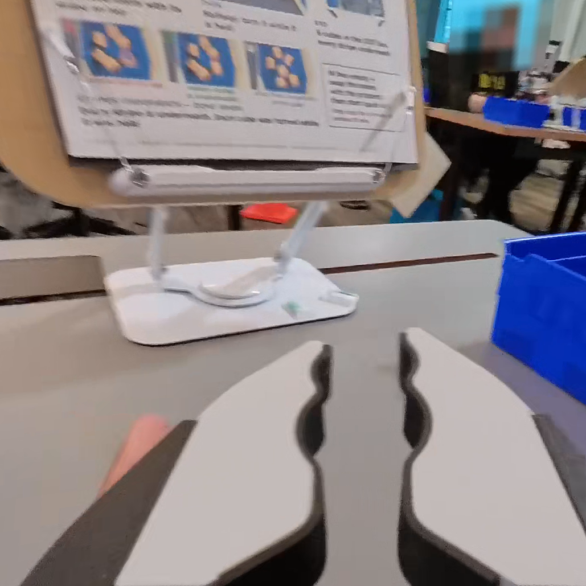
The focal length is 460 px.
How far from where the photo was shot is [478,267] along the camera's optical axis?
0.637 m

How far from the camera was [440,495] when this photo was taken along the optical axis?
69 millimetres

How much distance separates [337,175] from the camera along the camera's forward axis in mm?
393

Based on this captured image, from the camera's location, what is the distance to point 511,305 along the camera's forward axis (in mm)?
406

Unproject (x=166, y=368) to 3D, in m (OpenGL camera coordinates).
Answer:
(-0.094, -0.064, -0.382)

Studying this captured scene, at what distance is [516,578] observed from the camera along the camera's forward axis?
0.054 m

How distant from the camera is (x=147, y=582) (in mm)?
62

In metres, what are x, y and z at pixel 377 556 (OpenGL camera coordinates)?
(0.047, -0.142, -0.222)

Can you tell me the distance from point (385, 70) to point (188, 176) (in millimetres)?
207

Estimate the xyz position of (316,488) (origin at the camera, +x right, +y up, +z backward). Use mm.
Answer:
(5, -33, -73)

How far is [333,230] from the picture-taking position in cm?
74.4

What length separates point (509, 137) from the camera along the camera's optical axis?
92.22 inches

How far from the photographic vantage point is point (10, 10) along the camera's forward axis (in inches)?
13.09
